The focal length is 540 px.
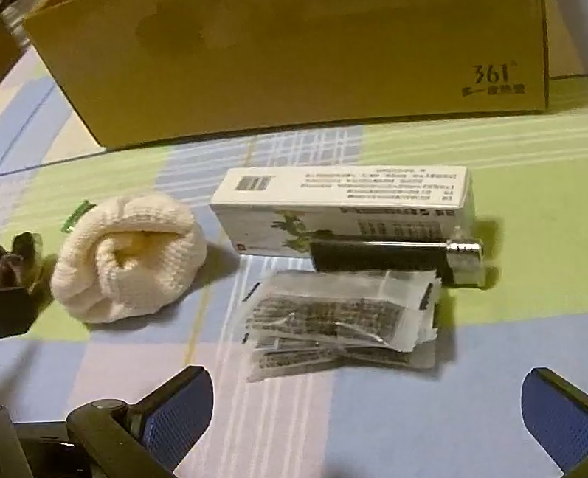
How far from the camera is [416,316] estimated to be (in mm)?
212

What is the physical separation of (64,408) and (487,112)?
0.955ft

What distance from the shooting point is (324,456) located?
208 millimetres

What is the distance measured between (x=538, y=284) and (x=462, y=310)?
0.119 feet

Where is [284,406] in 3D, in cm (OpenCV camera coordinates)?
(-0.5, 7.2, 22.9)

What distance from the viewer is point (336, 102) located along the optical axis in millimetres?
331

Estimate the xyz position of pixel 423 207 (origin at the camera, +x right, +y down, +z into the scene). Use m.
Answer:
(0.054, -0.013, 0.228)

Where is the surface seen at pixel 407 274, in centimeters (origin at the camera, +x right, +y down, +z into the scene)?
(4.8, 1.5, 22.9)

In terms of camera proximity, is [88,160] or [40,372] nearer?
[40,372]

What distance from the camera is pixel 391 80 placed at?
1.002ft

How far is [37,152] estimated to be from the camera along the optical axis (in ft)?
1.542

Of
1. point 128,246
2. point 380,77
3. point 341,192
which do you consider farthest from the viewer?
point 380,77

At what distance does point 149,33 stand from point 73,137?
0.182 m

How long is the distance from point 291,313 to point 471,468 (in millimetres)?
97

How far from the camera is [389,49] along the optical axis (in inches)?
11.38

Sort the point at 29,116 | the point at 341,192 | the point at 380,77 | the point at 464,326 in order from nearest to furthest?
the point at 464,326 → the point at 341,192 → the point at 380,77 → the point at 29,116

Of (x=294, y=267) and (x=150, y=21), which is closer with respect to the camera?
(x=294, y=267)

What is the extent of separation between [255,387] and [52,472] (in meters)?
0.160

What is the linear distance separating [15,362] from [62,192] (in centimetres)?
15.3

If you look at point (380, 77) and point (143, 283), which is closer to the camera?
point (143, 283)

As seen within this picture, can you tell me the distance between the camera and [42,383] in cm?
28.3

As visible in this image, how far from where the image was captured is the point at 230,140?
0.376m

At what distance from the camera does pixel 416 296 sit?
0.219 m
